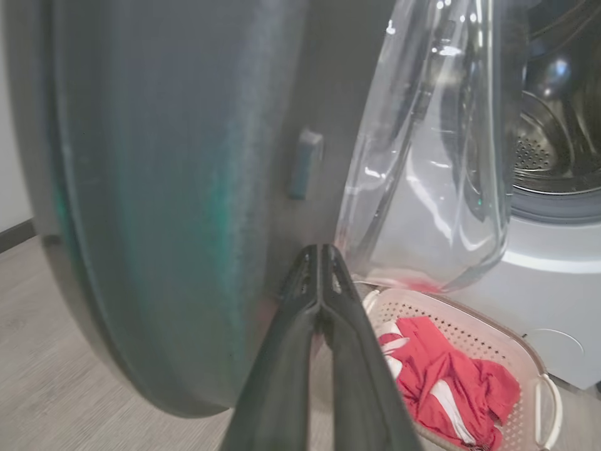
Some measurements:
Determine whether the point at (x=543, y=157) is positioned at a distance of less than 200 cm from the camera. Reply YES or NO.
YES

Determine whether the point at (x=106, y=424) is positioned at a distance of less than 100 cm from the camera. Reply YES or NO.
YES

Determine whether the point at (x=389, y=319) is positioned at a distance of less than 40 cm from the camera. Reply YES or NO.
NO

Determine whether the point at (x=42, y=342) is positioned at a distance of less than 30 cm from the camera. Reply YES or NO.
NO

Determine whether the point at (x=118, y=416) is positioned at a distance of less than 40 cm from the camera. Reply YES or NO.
NO

